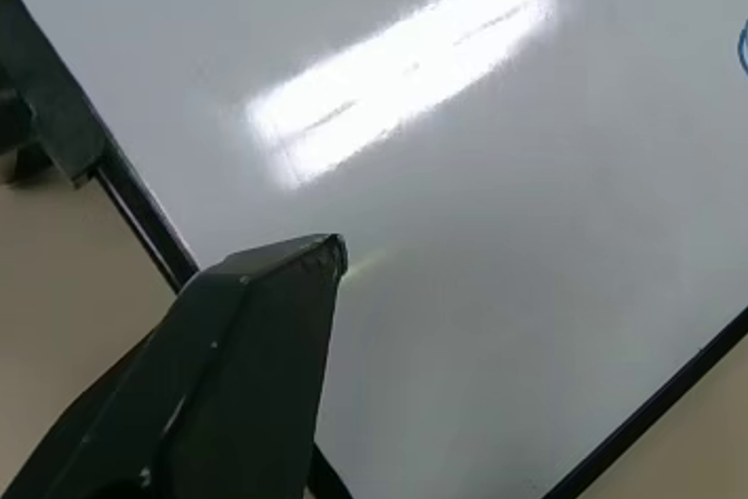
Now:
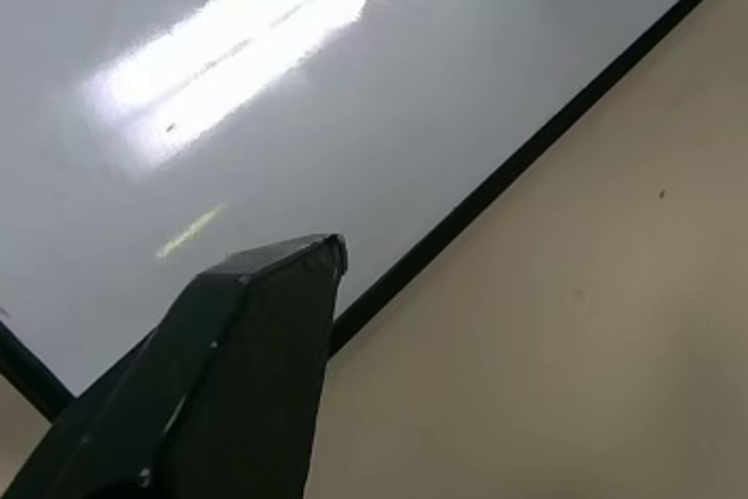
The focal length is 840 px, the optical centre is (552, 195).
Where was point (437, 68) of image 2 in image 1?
[691, 209]
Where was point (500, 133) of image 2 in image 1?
[743, 276]
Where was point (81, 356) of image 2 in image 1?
[369, 473]
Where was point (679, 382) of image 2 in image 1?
out of view
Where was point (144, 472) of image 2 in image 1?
on the gripper
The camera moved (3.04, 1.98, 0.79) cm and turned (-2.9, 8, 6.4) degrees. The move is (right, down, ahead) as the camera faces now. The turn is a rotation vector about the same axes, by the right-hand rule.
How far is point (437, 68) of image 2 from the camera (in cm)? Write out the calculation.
Same point in image 1: (691, 209)
Lens distortion: small
With the camera's turn undone = (691, 209) rotated by (2.9, -8, -6.4) degrees = (571, 158)
Parallax in x = 571 - 437 = 134 px
Pixels from centre = 571 - 552 = 19 px
Depth = (focal length * move right - pixels from centre * move ahead) / parallax = (840 * 3.04 - 19 * 0.79) / 134 = (2553.6 - 15.01) / 134 = 2538.59 / 134 = 18.9 cm
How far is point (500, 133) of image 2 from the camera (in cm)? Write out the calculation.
Same point in image 1: (743, 276)
Lens distortion: small
With the camera's turn undone = (743, 276) rotated by (2.9, -8, -6.4) degrees = (628, 217)
Parallax in x = 628 - 500 = 128 px
Pixels from centre = 628 - 552 = 76 px
Depth = (focal length * move right - pixels from centre * move ahead) / parallax = (840 * 3.04 - 76 * 0.79) / 128 = (2553.6 - 60.04) / 128 = 2493.56 / 128 = 19.5 cm
